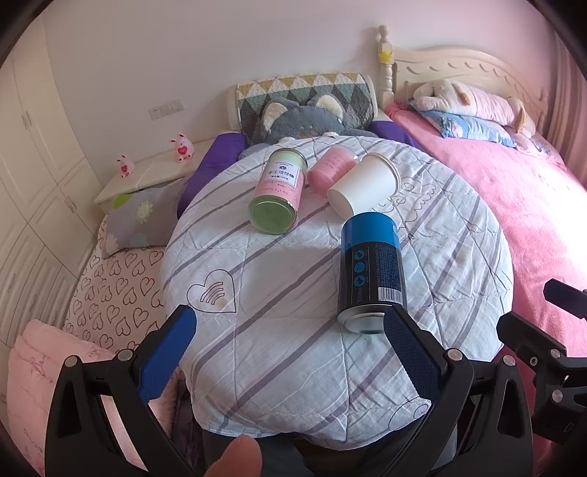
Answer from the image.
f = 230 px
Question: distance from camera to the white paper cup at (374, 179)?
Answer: 0.281 m.

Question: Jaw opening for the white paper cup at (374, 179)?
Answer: 0.059 m.

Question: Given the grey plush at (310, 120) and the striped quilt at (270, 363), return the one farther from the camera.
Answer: The grey plush.

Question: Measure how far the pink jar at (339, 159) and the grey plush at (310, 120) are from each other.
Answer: 0.680 m.

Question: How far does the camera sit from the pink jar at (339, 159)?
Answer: 0.321 m.

